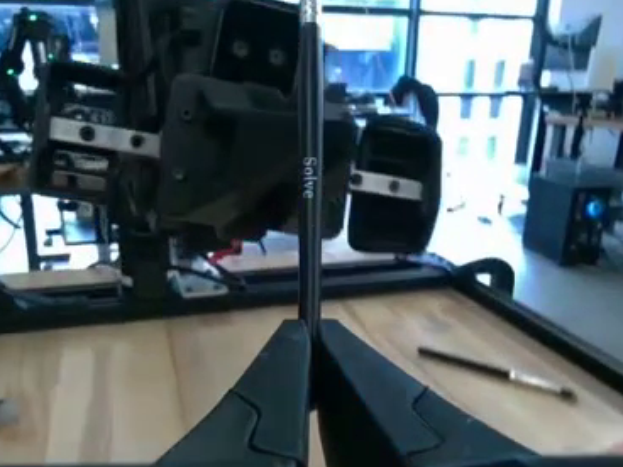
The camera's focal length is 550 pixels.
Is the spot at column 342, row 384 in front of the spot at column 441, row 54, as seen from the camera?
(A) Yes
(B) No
(A)
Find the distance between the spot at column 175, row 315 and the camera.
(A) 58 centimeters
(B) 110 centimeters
(A)
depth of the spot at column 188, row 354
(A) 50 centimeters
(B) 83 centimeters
(A)
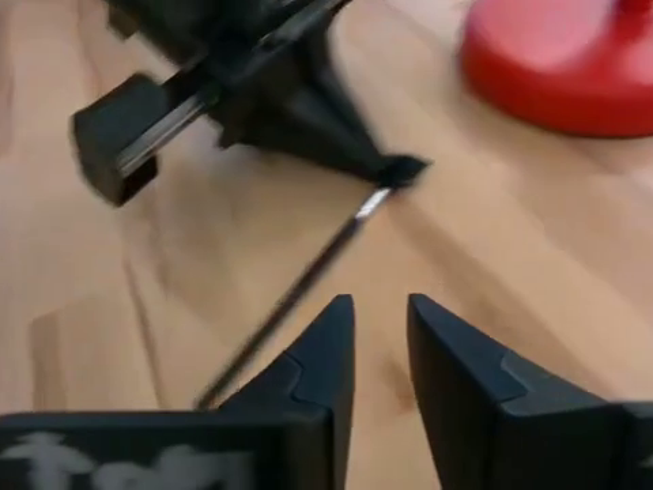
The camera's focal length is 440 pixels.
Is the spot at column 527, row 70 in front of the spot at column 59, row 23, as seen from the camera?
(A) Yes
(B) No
(A)
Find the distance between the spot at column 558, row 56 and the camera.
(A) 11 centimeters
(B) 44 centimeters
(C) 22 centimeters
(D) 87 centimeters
(C)
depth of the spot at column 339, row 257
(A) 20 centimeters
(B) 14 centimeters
(A)
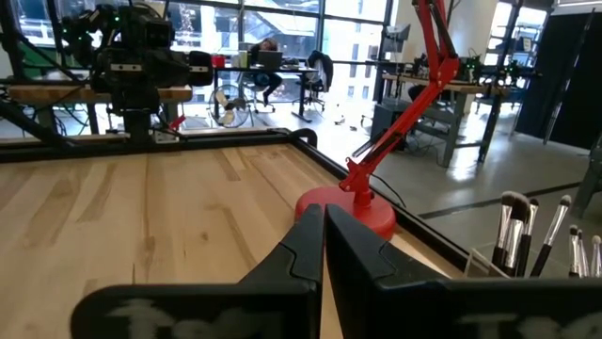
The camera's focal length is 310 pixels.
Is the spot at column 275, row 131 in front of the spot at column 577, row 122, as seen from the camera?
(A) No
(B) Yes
(B)
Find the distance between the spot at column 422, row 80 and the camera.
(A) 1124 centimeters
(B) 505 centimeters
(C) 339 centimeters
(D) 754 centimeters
(C)
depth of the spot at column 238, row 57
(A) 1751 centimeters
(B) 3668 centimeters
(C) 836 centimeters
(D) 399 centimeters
(D)
